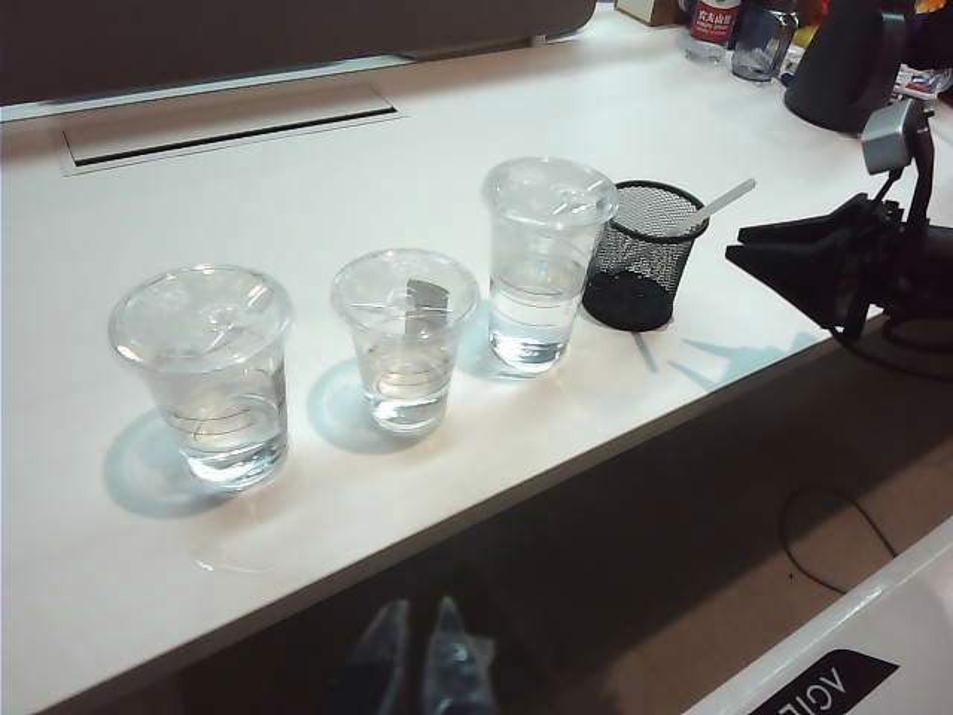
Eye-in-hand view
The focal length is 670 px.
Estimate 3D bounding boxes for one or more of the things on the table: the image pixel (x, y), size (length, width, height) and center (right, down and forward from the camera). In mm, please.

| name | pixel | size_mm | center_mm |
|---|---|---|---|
| clear plastic cup | [207, 341] | [87, 75, 128] | [-157, 21, 423] |
| clear plastic cup | [404, 310] | [86, 75, 111] | [-50, -5, 474] |

